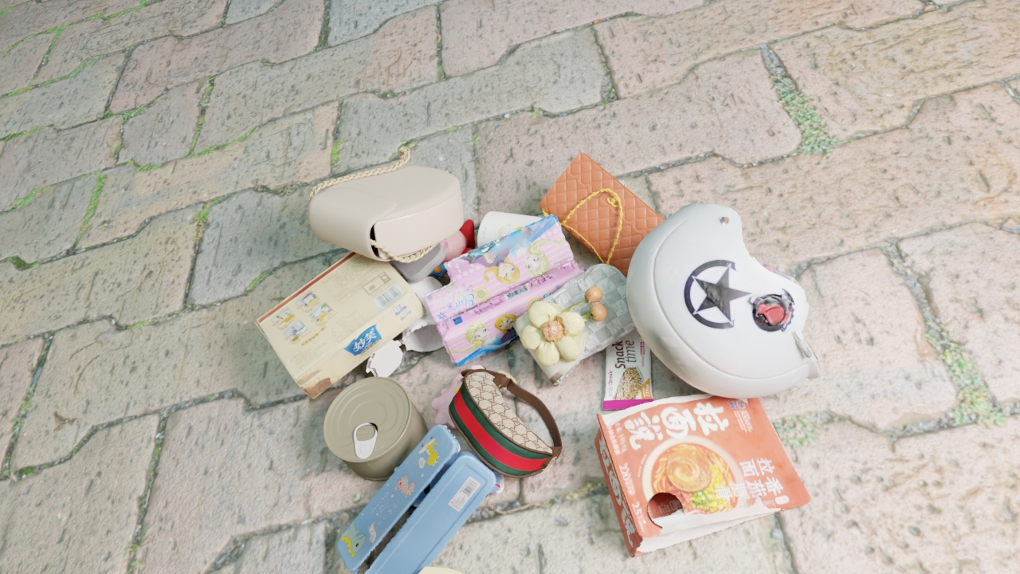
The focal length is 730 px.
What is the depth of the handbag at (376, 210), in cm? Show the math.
Endpoints: (308, 207), (463, 207)
Real span ≈ 23.6 cm
Span in the image = 463 - 308 = 155 px
Distance from the camera = focal length * real span / span in the image = 730 * 23.6 / 155 = 111.1 cm
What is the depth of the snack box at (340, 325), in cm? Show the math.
Endpoints: (279, 360), (400, 273)
Real span ≈ 21.8 cm
Span in the image = sqrt((400 - 279)^2 + (360 - 273)^2) = 149 px
Distance from the camera = focal length * real span / span in the image = 730 * 21.8 / 149 = 106.8 cm
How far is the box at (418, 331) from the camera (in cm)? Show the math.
Endpoints: (438, 280), (384, 377)
Real span ≈ 16.9 cm
Span in the image = sqrt((438 - 384)^2 + (377 - 280)^2) = 111 px
Distance from the camera = focal length * real span / span in the image = 730 * 16.9 / 111 = 111.1 cm
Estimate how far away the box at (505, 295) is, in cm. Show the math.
Endpoints: (431, 318), (572, 252)
Real span ≈ 22.6 cm
Span in the image = sqrt((572 - 431)^2 + (318 - 252)^2) = 156 px
Distance from the camera = focal length * real span / span in the image = 730 * 22.6 / 156 = 105.8 cm
